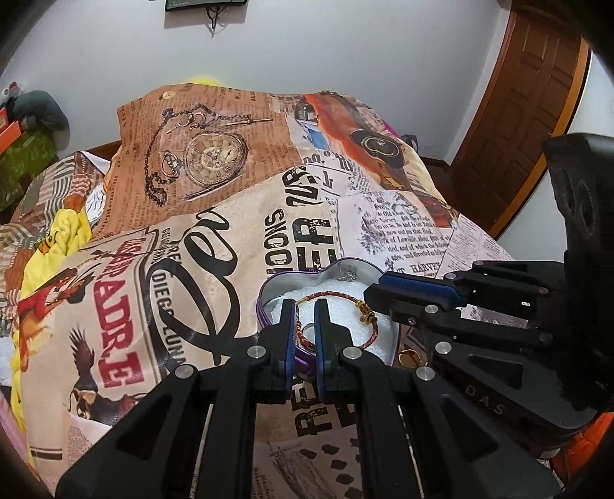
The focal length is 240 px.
1. Compute the depth of the spot at [144, 131] in camera coordinates.
About 35.4 cm from the camera.
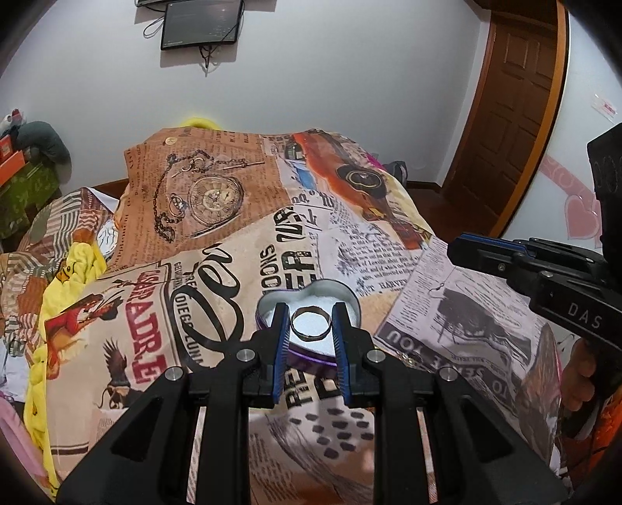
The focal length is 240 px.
2. Compute the depth of the spot at [307, 202] in camera coordinates.
About 43.7 cm from the camera.
